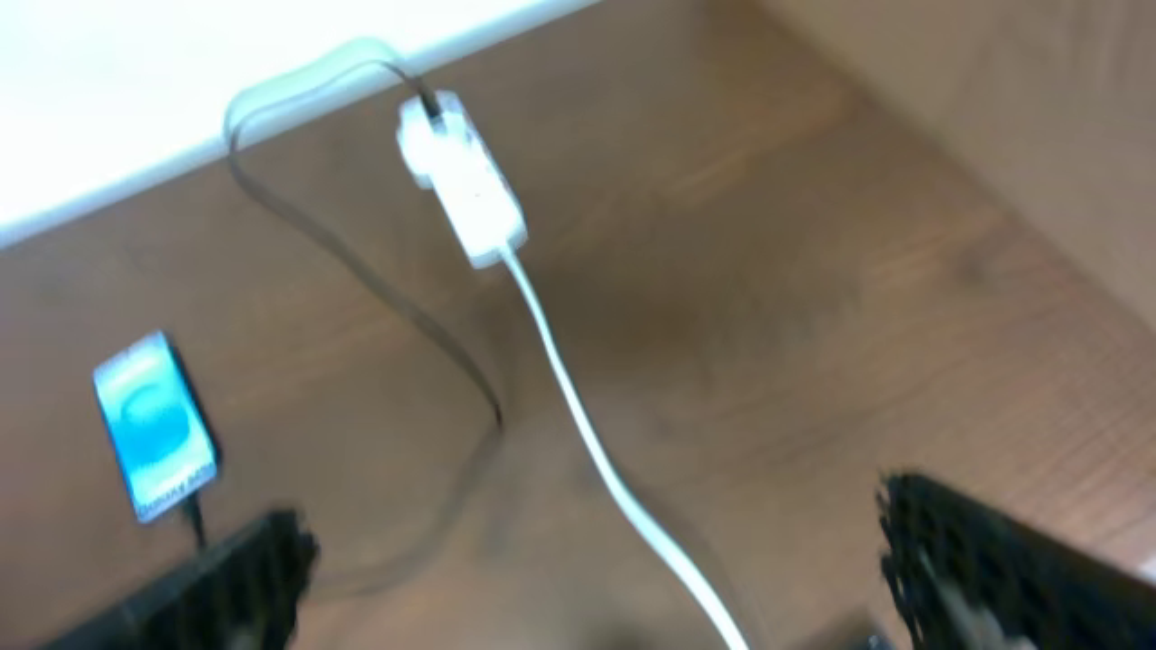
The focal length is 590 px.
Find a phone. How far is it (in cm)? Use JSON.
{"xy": [154, 421], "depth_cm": 52.0}
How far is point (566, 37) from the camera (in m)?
0.736
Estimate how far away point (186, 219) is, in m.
0.642
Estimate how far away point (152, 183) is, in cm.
67.2
